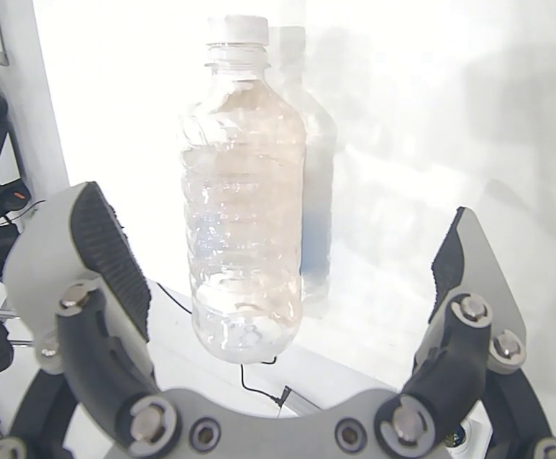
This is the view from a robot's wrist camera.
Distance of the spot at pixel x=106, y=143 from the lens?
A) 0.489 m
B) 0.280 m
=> B) 0.280 m
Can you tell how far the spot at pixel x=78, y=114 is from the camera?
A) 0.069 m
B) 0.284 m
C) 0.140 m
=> B) 0.284 m
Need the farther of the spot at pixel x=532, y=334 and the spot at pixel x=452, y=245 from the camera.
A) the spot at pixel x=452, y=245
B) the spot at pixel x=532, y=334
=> B) the spot at pixel x=532, y=334
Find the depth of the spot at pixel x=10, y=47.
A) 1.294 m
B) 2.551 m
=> A) 1.294 m
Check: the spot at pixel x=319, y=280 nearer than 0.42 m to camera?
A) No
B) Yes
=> B) Yes
